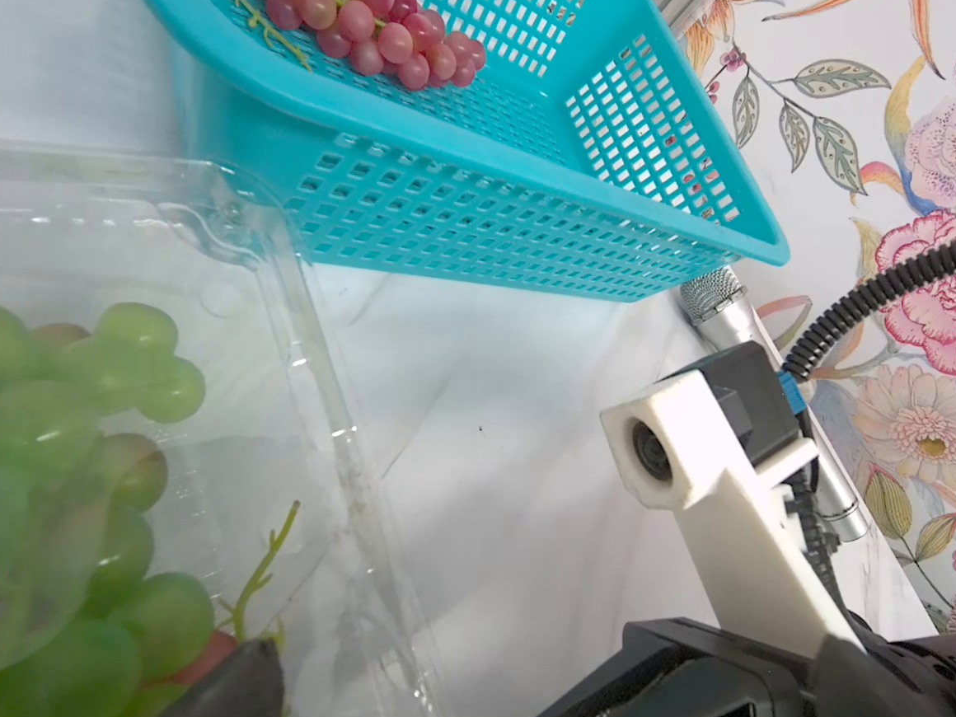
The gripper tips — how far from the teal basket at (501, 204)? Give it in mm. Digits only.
163
